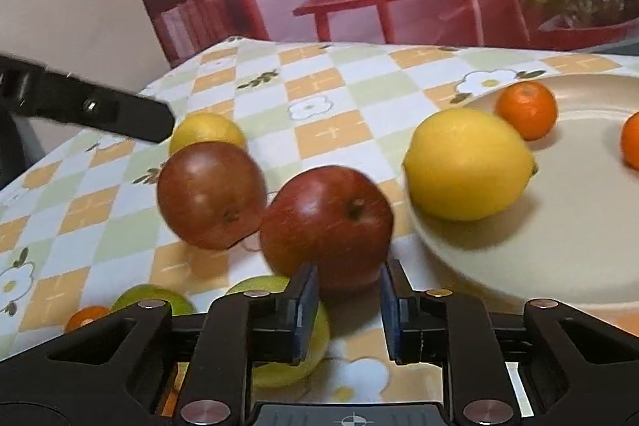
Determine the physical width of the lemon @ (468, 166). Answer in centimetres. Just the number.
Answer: 6.2
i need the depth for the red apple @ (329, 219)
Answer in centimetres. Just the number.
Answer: 20.3
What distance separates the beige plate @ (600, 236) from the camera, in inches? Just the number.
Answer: 8.2
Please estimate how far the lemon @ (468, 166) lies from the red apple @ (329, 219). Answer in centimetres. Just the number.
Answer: 7.1
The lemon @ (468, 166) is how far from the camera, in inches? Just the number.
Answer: 8.8
